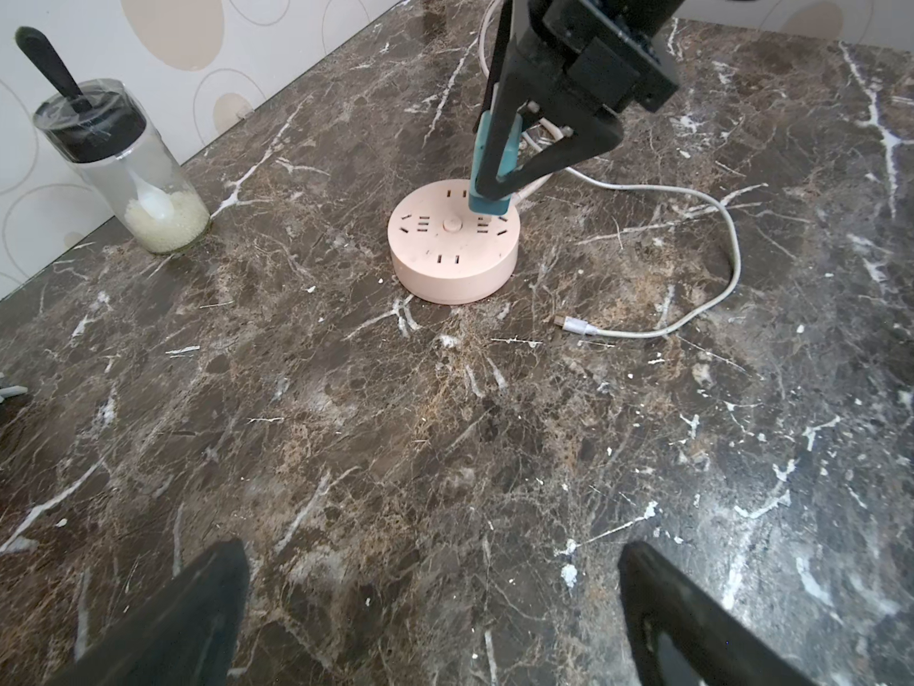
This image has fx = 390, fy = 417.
Should you shift left or right to be lined up with the round pink power strip seen at (452,246)? Format: JSON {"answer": "right"}
Distance from the jaw tips to the round pink power strip seen at (452,246) along the approach axis (centimeters)? Format: JSON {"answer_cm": 21.6}
Estimate the vertical offset, in the tool frame, from the end-effector axis to the round pink power strip seen at (452,246). In centimeters, please. Format: JSON Positive means down. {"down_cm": -1.9}
